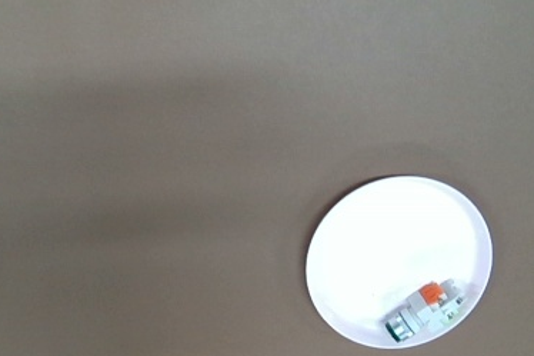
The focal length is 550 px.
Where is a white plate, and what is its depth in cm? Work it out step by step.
Pixel: (400, 233)
Edges: (333, 328), (464, 197)
Size in pixels = sqrt((464 - 333)^2 + (328 - 197)^2) = 185 px
Physical size: about 18.6 cm
Depth = focal length * physical size / size in pixels = 550 * 18.6 / 185 = 55.3 cm
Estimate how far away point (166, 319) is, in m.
0.601
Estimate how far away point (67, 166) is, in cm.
54.5
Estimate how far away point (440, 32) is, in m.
0.494
